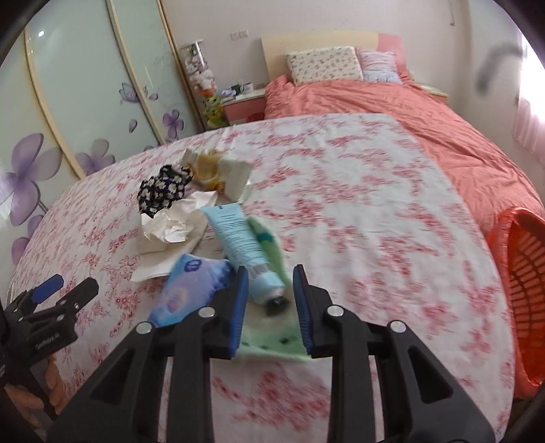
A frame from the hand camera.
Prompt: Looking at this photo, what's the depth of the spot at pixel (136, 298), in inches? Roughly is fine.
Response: 7

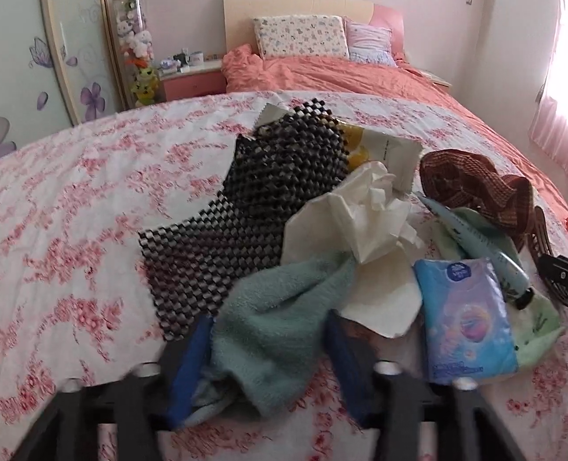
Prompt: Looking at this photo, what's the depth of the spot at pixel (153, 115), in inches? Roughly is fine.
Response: 12

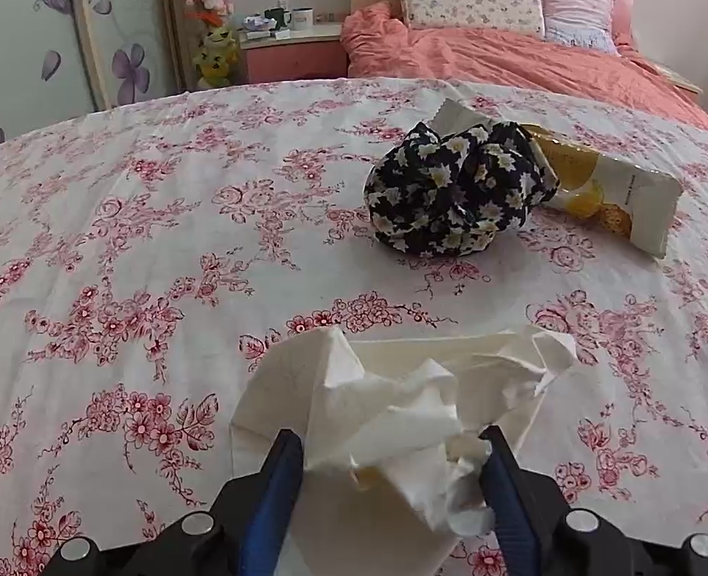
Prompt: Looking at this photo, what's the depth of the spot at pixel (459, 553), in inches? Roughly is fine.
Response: 4

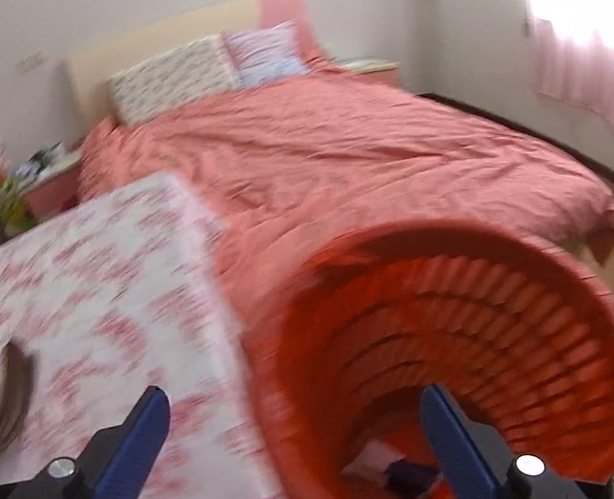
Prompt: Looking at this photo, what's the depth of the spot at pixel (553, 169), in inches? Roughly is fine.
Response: 35

